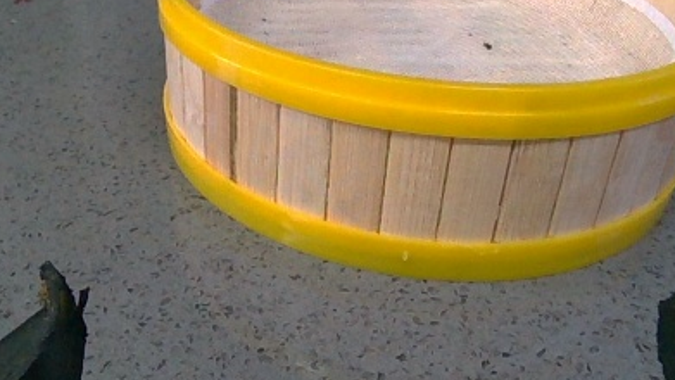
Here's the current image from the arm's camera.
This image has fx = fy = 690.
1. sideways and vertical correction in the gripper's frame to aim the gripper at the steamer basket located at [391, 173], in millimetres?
Right by 17 millimetres, down by 33 millimetres.
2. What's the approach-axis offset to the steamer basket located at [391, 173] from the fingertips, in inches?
4.0 inches.
